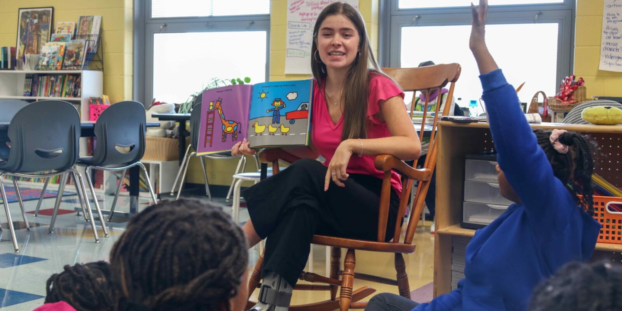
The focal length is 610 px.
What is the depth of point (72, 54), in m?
5.797
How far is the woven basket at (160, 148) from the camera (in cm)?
535.2
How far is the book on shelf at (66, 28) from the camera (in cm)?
599.2
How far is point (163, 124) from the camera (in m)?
5.504
